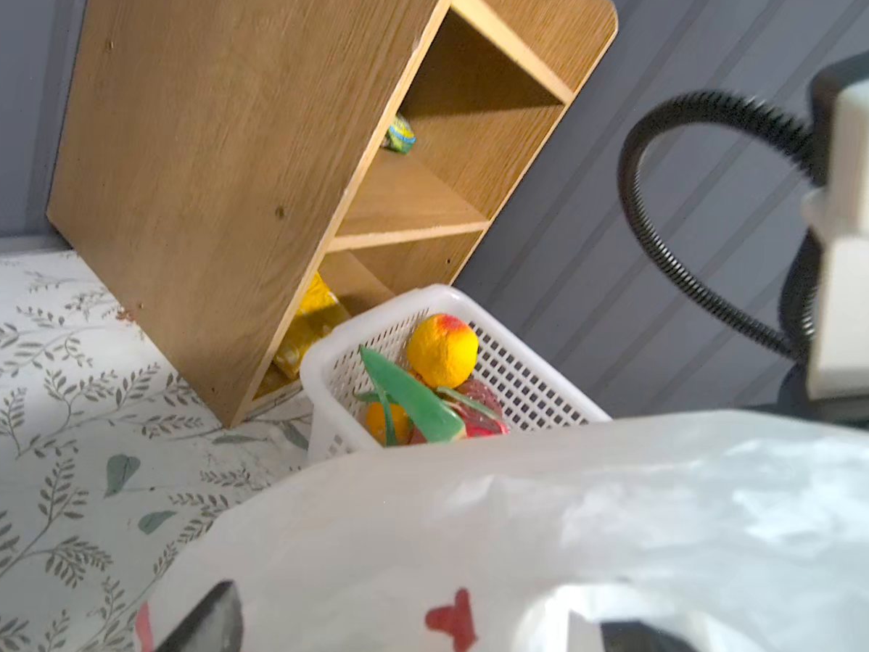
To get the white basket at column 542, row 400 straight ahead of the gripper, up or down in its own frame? It's down.
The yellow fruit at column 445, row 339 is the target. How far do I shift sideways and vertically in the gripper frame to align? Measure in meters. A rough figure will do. It's 0.03 m to the right and 0.12 m down in the gripper's frame.
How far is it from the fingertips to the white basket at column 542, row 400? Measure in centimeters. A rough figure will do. 43 cm, roughly.
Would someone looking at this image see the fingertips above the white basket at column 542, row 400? No.
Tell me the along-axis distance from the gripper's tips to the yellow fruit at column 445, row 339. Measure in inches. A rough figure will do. Estimated 13 in.
